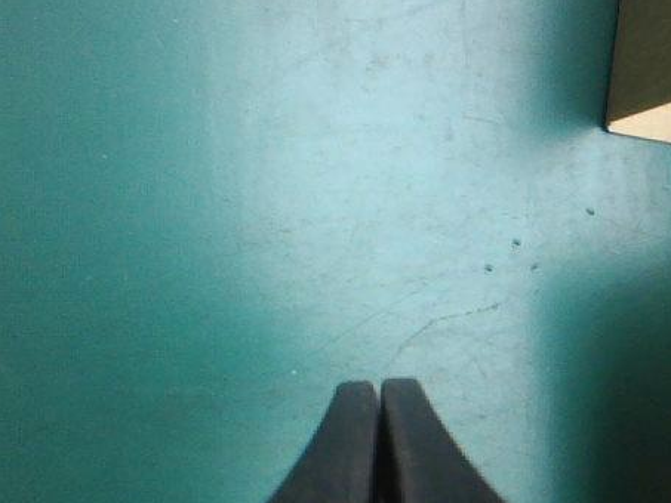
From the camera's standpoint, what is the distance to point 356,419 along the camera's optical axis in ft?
0.33

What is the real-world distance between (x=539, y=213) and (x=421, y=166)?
0.05m

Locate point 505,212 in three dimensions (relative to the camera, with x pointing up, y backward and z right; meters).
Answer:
(0.014, -0.258, 0.061)

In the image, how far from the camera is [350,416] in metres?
0.10

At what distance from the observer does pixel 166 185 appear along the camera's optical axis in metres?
0.24

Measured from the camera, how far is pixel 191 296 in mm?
241

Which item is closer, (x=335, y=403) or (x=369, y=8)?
(x=335, y=403)

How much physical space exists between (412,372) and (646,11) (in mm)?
149

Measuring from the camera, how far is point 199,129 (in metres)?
0.24

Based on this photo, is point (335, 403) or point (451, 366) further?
point (451, 366)

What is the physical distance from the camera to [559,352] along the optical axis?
0.853 feet

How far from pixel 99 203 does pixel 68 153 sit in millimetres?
18

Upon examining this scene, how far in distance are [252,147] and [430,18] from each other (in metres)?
0.08

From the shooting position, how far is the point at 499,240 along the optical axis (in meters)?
0.26

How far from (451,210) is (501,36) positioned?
2.58 inches

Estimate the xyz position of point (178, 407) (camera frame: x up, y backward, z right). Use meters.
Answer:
(-0.050, -0.240, -0.050)

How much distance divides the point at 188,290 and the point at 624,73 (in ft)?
0.56

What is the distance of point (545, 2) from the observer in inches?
10.29

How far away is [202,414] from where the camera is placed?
0.24 meters

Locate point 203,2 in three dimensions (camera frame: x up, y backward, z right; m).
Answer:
(0.082, -0.242, -0.043)

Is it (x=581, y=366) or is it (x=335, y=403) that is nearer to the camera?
(x=335, y=403)
